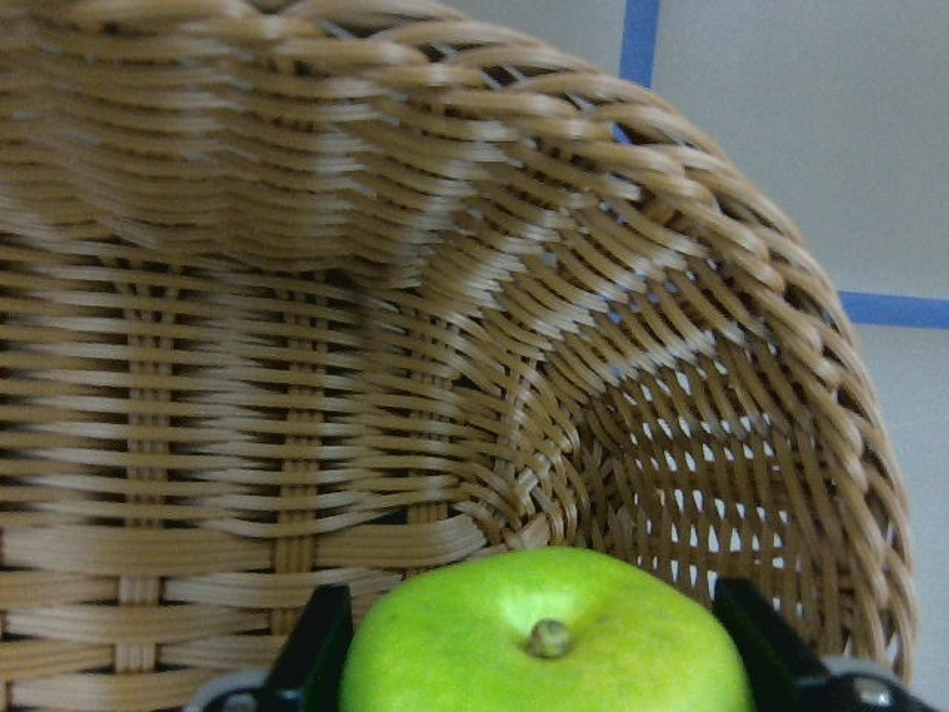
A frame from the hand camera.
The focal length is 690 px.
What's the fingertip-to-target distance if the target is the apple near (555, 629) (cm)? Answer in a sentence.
The fingertips are 3 centimeters from the apple near (555, 629).
